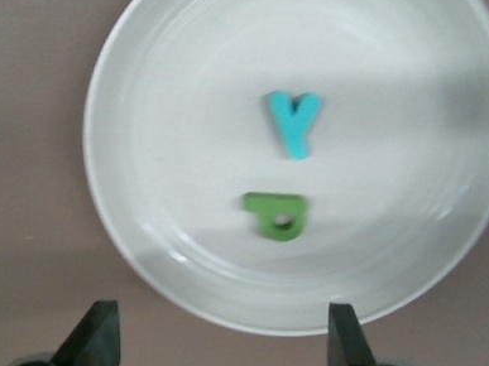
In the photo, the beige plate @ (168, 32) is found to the left of the gripper.
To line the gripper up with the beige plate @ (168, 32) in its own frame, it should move 2.9 centimeters left and 10.4 centimeters up.
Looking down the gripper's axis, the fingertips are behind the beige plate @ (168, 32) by 6.9 centimeters.
